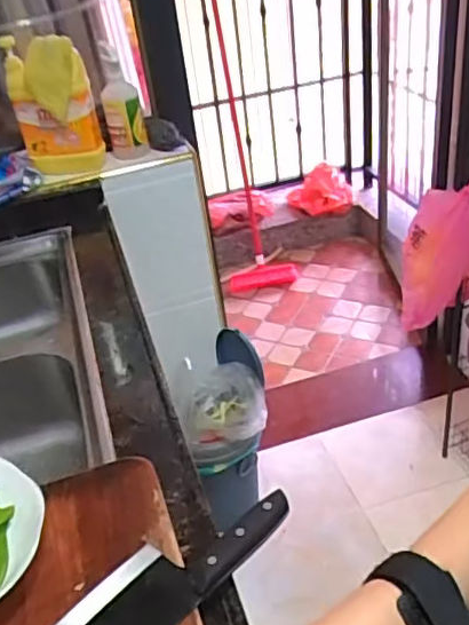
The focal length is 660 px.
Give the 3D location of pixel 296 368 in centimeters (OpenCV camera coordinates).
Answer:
(20.4, 18.2, 216.6)

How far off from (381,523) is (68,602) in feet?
3.838

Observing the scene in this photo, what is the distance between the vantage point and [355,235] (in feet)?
9.463

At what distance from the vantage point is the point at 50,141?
4.498 feet

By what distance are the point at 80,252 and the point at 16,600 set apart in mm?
742

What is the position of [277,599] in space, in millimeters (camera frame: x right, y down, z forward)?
(93, 621, 1407)

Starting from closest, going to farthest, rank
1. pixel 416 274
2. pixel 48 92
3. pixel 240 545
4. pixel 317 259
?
pixel 240 545
pixel 48 92
pixel 416 274
pixel 317 259

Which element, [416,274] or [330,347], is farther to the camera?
[330,347]

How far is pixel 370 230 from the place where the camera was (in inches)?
112.41

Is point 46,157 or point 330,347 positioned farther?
point 330,347

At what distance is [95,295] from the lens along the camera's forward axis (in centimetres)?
104.5

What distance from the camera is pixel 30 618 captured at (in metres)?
0.562

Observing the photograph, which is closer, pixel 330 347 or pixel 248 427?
pixel 248 427

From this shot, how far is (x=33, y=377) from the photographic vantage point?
1012 millimetres

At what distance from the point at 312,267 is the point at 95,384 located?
193.6 cm

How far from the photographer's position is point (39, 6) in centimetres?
169.5

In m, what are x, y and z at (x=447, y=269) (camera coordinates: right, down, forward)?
(0.460, -0.092, 1.429)

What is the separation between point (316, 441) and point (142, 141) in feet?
3.074

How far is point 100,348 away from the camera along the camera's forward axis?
947 mm

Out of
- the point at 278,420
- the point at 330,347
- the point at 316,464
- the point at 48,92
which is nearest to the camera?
the point at 48,92

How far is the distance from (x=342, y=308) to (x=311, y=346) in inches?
10.07

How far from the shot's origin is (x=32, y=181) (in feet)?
4.394

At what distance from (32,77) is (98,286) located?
1.580 feet
